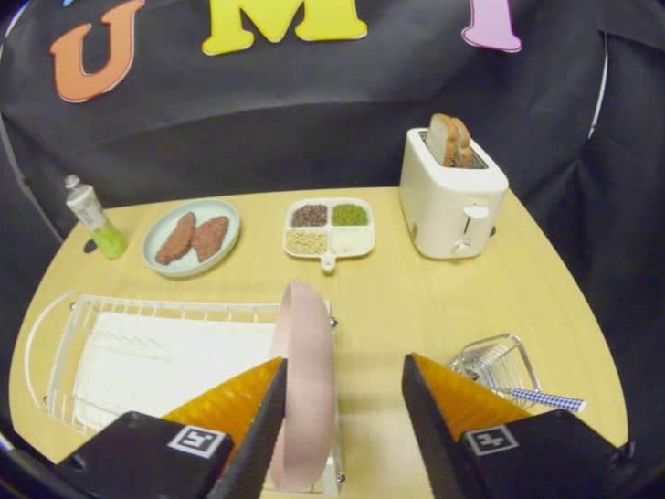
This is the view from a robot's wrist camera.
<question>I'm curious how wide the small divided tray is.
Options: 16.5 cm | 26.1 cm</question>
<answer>16.5 cm</answer>
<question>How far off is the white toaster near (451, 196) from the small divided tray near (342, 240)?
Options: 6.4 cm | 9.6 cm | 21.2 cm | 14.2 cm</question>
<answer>21.2 cm</answer>
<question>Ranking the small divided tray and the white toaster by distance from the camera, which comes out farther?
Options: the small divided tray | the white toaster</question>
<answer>the small divided tray</answer>
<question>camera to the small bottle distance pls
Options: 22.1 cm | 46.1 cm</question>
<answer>46.1 cm</answer>
